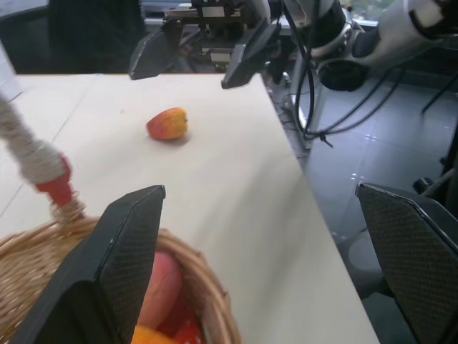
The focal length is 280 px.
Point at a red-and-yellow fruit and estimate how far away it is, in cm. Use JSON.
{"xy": [169, 125], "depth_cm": 45.8}
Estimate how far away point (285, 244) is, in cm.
32.3
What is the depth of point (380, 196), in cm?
8.8
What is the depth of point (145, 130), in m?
0.492
